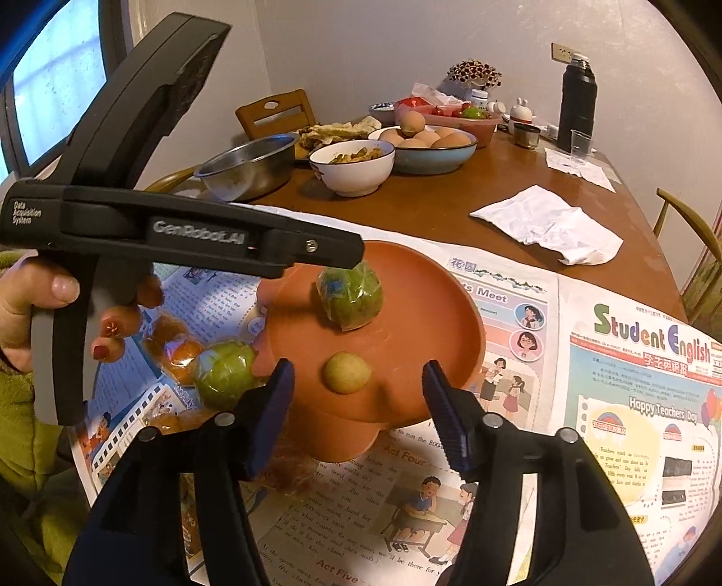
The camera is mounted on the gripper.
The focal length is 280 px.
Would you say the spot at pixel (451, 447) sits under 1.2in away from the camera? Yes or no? no
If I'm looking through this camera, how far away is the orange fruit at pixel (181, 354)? 159mm
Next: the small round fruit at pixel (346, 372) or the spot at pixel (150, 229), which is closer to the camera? the spot at pixel (150, 229)
